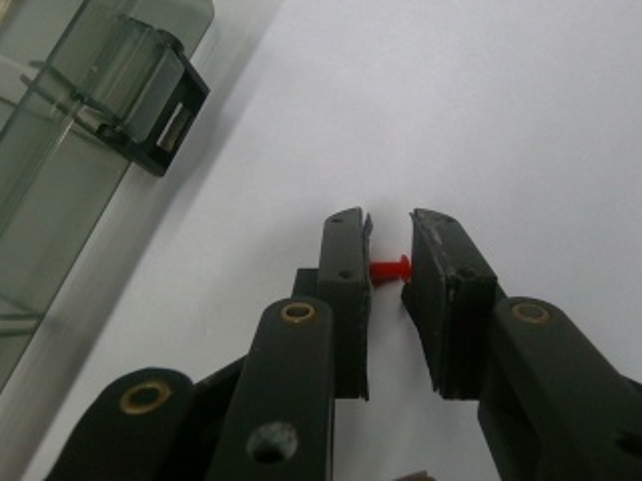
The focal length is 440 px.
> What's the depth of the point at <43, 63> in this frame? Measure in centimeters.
8.0 centimeters
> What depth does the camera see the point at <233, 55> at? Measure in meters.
0.127 meters
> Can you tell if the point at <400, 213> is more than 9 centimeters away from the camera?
Yes
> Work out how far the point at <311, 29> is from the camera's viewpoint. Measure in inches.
5.0 inches
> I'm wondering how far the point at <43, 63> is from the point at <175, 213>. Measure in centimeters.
4.8 centimeters
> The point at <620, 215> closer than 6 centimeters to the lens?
No
